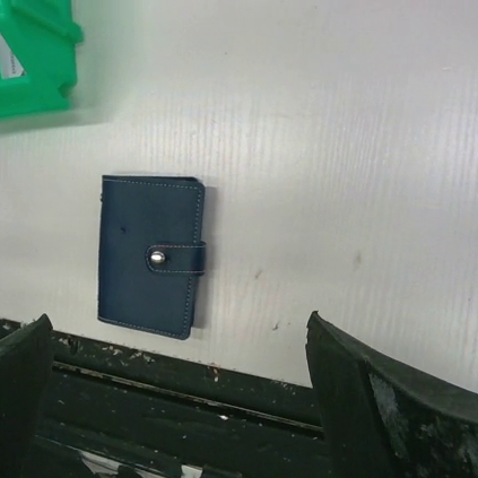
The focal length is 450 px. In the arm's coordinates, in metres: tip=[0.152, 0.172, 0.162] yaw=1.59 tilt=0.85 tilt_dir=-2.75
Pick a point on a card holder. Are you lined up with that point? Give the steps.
Card holder: pixel (151, 254)
Spot straight below the gripper: (277, 282)
Offset right in the picture ≈ -0.080 m
Offset up in the picture ≈ 0.019 m
Picture right, in the arm's axes = (cos(yaw), sin(yaw)) = (cos(1.59), sin(1.59)) = (-0.019, 1.000)
Picture up, in the arm's axes = (-sin(yaw), cos(yaw)) = (-1.000, -0.019)
Move = offset right × picture right + offset up × picture up = -0.080 × (-0.019, 1.000) + 0.019 × (-1.000, -0.019) = (-0.017, -0.080) m
New position = tip + move = (0.152, 0.172) + (-0.017, -0.080) = (0.135, 0.092) m
Distance to move = √((-0.017)² + (-0.080)²) = 0.082 m
Lined up (within 0.02 m)? 0.082 ≥ 0.02, so no
